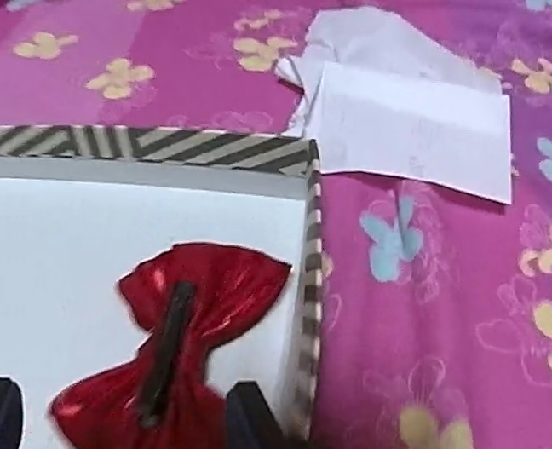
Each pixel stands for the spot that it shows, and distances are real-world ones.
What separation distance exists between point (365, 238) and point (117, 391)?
0.124m

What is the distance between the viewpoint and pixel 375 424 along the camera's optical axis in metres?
0.177

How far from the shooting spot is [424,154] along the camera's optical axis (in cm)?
24.3

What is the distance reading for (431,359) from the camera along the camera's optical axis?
0.189 metres

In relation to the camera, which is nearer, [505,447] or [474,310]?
[505,447]

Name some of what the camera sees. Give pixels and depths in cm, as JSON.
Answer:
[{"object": "red bow clip", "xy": [185, 366], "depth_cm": 17.3}]

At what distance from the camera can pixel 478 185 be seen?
0.767 feet

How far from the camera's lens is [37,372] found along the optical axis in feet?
0.604

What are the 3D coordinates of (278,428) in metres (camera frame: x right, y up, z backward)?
(0.002, -0.040, -0.100)

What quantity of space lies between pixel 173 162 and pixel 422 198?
0.374 feet

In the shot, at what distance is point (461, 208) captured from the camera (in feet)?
0.785

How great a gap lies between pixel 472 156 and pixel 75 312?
0.644ft

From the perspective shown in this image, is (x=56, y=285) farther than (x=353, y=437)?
Yes

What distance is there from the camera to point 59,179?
24.6 cm

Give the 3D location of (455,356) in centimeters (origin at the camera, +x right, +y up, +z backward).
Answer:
(7.1, -4.8, -18.8)

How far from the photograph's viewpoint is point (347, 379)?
7.39 inches

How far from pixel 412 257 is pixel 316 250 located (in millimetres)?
60

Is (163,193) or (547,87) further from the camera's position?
(547,87)
